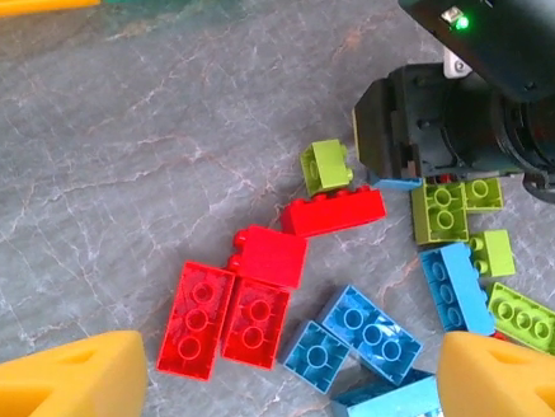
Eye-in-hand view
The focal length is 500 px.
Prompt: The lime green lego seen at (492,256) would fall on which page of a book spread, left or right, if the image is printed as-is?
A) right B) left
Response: A

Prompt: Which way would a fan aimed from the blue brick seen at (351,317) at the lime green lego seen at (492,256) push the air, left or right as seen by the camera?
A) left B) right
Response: B

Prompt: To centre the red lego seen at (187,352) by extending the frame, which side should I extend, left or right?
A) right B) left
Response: B

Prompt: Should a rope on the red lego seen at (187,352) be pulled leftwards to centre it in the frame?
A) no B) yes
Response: A

